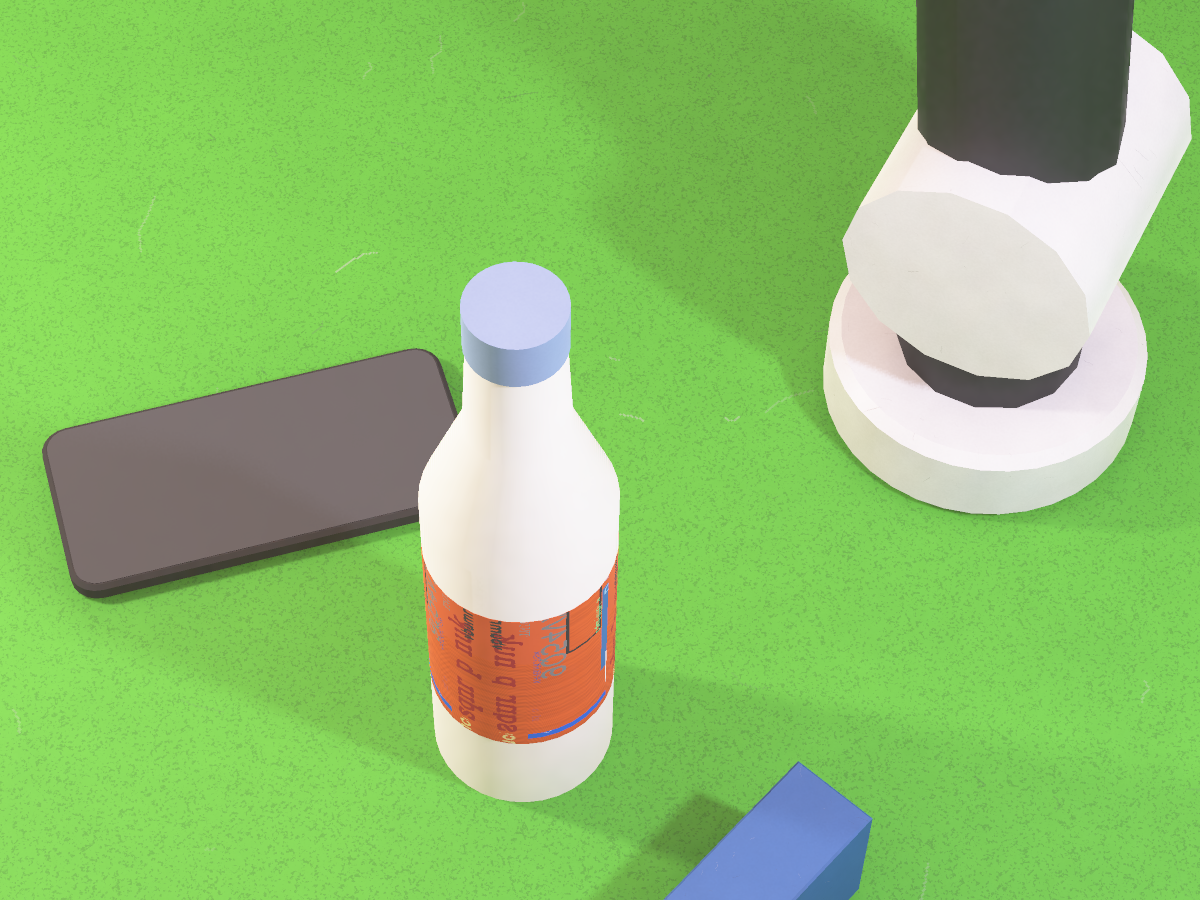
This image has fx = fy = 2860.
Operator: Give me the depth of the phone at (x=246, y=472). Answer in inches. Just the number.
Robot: 39.8
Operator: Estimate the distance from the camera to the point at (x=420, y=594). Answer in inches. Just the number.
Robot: 39.1
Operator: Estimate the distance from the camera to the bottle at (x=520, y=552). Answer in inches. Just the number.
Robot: 32.6
